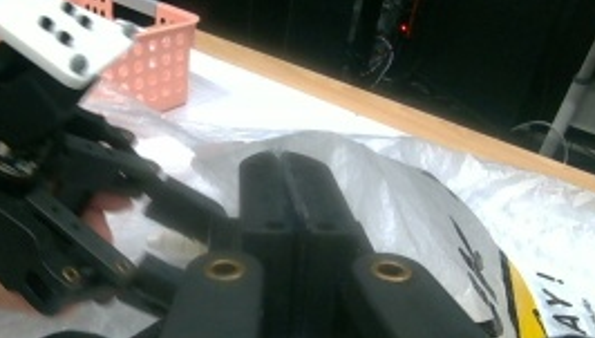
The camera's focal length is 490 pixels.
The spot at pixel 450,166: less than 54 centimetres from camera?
Yes.
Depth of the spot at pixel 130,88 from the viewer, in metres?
0.404 metres.
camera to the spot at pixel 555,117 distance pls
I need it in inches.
61.8 inches.
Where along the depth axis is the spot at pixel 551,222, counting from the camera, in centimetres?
34.5 centimetres.
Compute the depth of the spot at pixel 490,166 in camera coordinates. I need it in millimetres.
385 millimetres.
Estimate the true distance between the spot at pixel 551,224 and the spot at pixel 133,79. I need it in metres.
0.333 metres.
